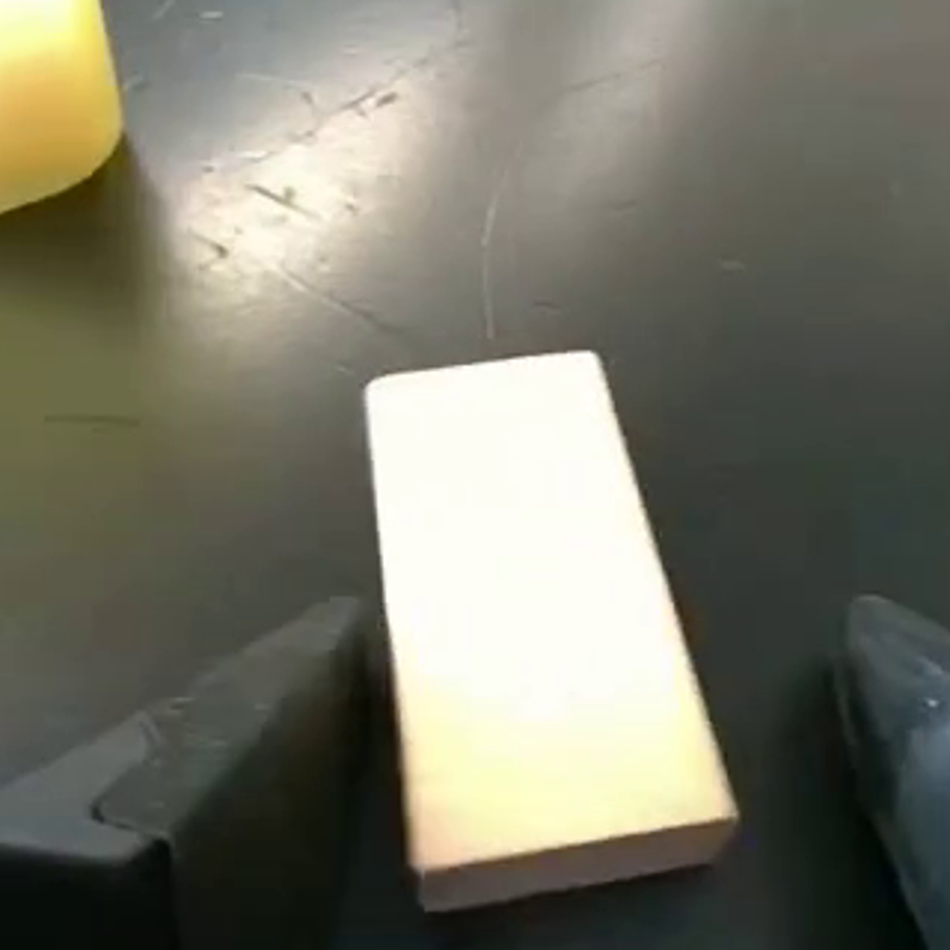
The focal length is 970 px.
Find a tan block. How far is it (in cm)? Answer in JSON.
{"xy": [532, 621], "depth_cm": 9.5}
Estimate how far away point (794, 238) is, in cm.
15.6
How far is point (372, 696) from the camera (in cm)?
10.7
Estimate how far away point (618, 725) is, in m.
0.089
